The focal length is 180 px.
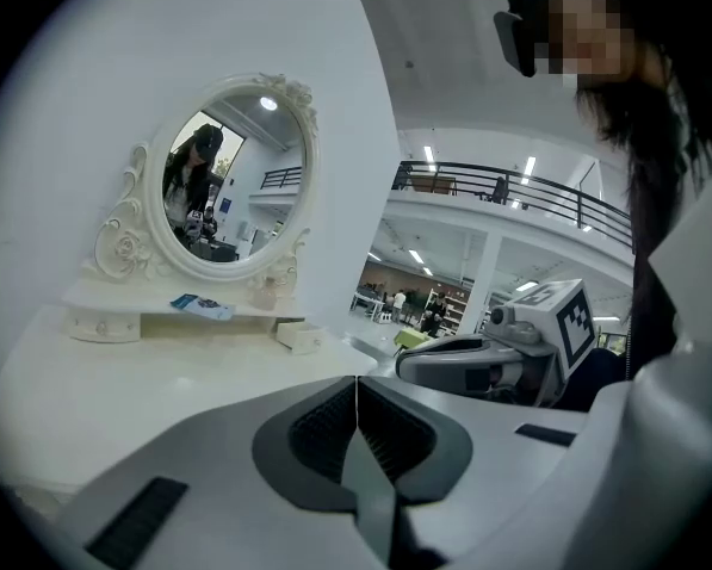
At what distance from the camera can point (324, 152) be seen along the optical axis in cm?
62.1

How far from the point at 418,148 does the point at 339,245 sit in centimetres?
517.2

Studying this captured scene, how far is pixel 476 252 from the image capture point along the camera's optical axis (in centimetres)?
329.7

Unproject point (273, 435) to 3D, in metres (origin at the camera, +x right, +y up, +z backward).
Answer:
(-0.029, -0.052, -0.048)

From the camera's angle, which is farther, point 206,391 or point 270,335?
point 270,335

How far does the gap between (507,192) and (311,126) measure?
3408 millimetres

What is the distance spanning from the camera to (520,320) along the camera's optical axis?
0.14 meters

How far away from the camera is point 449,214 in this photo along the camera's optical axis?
8.483ft

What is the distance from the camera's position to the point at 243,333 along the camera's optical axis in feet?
1.70

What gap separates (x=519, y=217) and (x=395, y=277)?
157.58 inches

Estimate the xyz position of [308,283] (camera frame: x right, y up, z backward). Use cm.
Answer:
(-22.0, 0.8, -81.3)

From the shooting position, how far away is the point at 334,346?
0.68m

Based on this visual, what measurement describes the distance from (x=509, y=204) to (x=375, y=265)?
4.14m

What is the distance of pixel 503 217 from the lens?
2087 mm

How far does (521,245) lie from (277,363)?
319.3 centimetres

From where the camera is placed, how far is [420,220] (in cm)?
293.8

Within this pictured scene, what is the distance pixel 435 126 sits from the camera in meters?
2.96

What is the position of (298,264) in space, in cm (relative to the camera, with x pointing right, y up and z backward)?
(-23.7, 8.7, -72.5)

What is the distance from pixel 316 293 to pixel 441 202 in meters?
2.73

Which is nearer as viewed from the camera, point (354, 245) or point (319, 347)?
point (319, 347)

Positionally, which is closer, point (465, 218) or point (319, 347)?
point (319, 347)

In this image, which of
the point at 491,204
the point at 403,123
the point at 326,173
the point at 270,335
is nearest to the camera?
the point at 270,335

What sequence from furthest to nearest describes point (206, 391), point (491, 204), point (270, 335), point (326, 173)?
1. point (491, 204)
2. point (326, 173)
3. point (270, 335)
4. point (206, 391)
